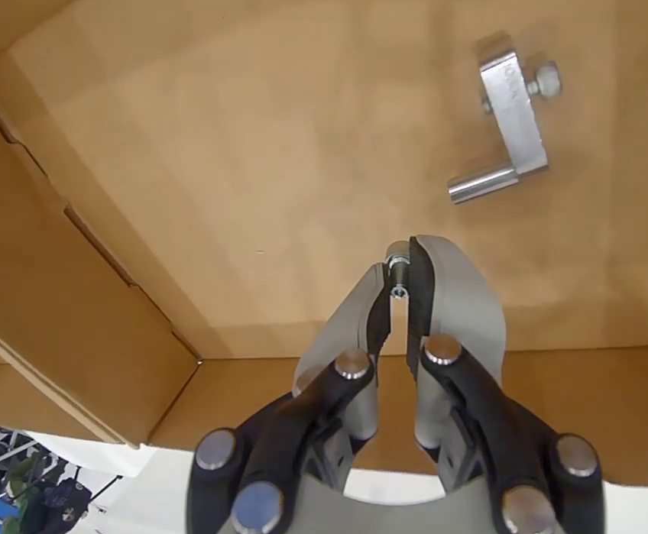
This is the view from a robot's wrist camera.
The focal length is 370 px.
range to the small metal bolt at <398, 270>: 0.124 m
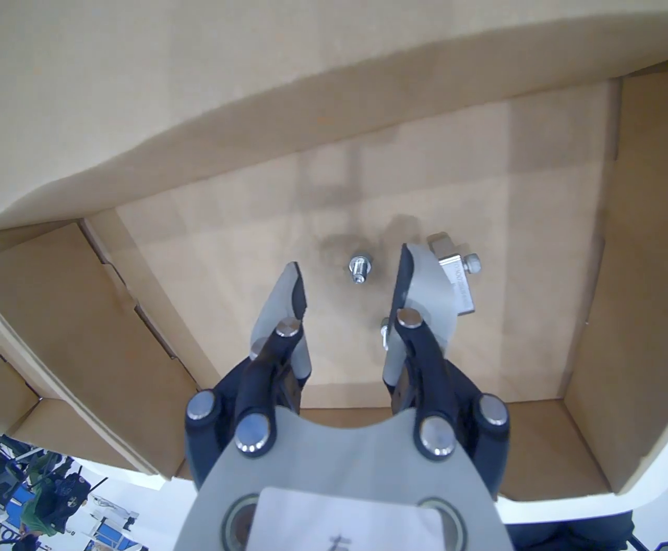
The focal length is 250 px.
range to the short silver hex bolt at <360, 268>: 0.139 m
